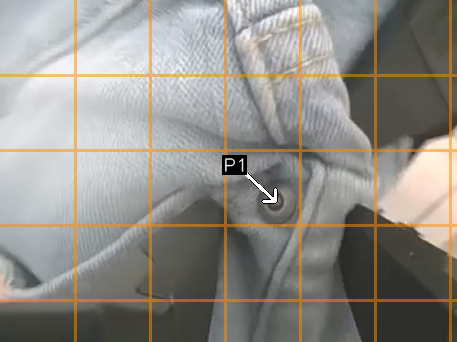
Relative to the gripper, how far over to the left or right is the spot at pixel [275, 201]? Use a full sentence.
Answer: To line the gripper up with the spot at pixel [275, 201], it needs to move 0.1 inches to the left.
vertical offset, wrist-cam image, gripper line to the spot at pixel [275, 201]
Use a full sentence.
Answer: Measured in the wrist cam image, the spot at pixel [275, 201]'s vertical distance from the end effector's aim line is 0.4 inches up.
